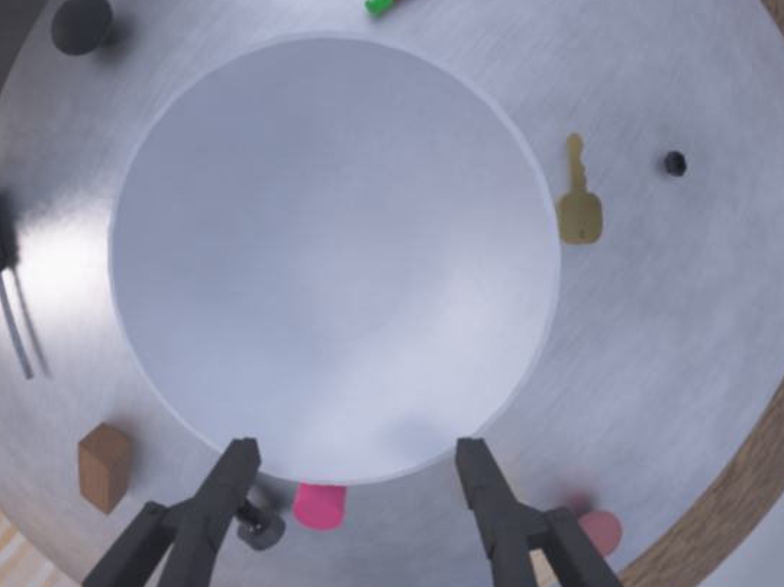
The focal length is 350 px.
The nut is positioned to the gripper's right.
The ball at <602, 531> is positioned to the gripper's right.
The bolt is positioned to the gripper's left.
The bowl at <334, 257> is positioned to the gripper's left.
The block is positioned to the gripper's left.
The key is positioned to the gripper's right.
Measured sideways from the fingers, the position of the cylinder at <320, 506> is 0.6 inches to the left.
